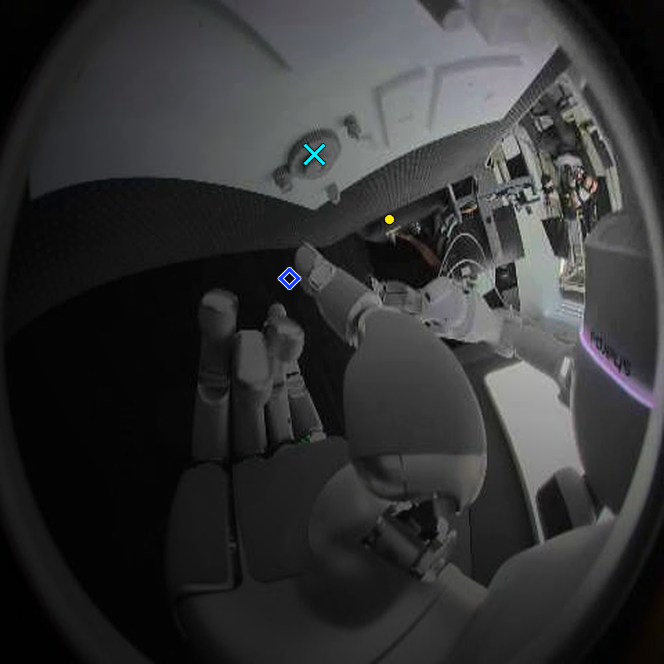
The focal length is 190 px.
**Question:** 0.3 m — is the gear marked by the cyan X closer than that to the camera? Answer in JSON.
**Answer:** {"answer": true}

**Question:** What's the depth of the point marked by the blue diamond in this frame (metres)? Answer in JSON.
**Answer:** {"answer_m": 1.069}

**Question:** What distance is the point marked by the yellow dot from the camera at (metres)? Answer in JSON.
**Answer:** {"answer_m": 1.232}

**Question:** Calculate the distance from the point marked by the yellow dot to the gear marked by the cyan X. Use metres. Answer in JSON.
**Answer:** {"answer_m": 1.275}

